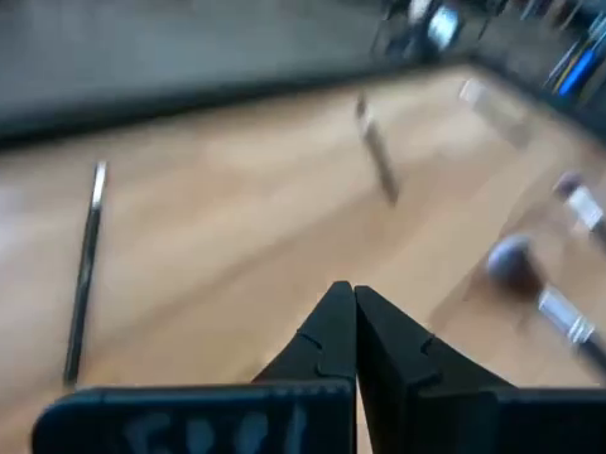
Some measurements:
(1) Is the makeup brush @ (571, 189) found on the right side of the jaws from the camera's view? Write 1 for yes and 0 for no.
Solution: 1
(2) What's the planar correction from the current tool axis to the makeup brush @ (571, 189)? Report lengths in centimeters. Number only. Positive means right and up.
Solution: 23, -4
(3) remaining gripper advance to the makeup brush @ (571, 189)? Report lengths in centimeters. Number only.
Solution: 29
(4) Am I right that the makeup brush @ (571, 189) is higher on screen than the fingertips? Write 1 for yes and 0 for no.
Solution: 1
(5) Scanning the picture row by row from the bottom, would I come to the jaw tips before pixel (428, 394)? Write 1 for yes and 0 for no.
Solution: 0
